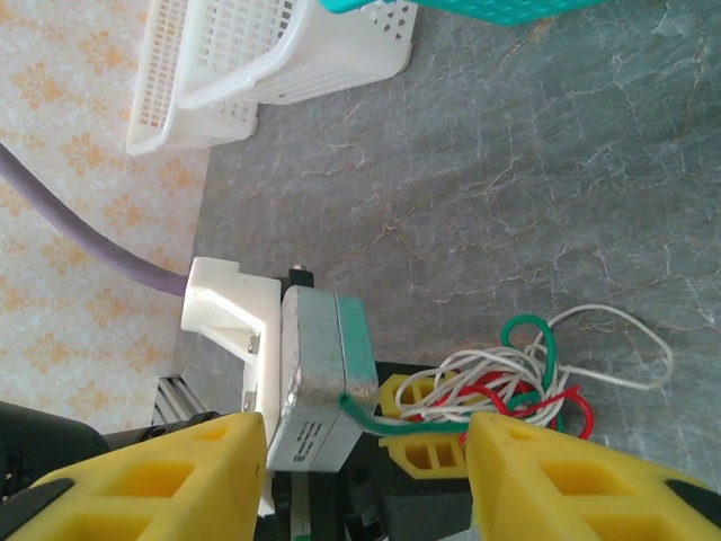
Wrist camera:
- What's the spatial distance between the spot at pixel (363, 187) and the spot at pixel (96, 87)?
a: 0.50 m
b: 1.87 m
c: 0.96 m
d: 0.26 m
- a: 0.50 m
- Please tell me whether the spot at pixel (340, 201) or the spot at pixel (599, 194) is farther from the camera.
a: the spot at pixel (340, 201)
b: the spot at pixel (599, 194)
- a: the spot at pixel (340, 201)
- Can you estimate how far the spot at pixel (501, 275) is from the spot at pixel (573, 37)?
a: 0.42 m
b: 0.23 m
c: 0.78 m
d: 0.12 m
- d: 0.12 m
